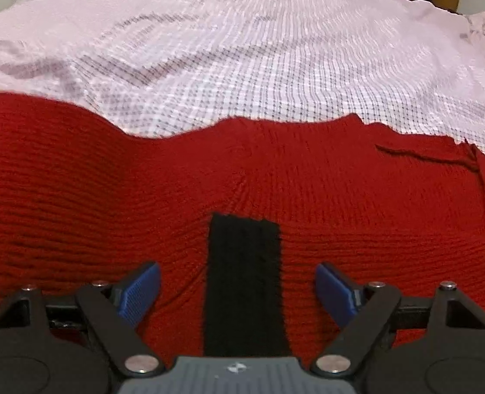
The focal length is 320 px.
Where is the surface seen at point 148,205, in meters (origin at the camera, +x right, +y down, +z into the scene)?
(-0.057, 0.005, 0.193)

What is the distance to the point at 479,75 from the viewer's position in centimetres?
47.8

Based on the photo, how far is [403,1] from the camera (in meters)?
1.050

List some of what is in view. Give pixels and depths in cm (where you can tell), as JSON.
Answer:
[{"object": "red knit garment", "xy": [75, 215], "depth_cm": 13.2}, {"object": "bed sheet", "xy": [239, 50], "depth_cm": 36.4}, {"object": "black strip", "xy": [243, 288]}]

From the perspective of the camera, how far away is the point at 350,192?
22.3 cm

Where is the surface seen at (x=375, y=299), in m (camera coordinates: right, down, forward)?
(0.041, 0.032, 0.092)

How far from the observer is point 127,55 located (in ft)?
1.067

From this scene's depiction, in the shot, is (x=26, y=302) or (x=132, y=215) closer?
(x=26, y=302)

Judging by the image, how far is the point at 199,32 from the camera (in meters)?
0.407

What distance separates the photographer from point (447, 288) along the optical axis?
0.295 feet

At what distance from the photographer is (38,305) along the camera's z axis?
79 mm

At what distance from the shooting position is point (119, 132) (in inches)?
7.91

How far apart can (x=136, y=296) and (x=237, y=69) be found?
11.39 inches

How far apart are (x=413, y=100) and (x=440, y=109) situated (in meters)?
0.048

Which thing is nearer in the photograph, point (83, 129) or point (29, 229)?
point (29, 229)

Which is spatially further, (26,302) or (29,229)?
(29,229)

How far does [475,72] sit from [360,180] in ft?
1.635

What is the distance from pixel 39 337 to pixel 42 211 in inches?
2.74
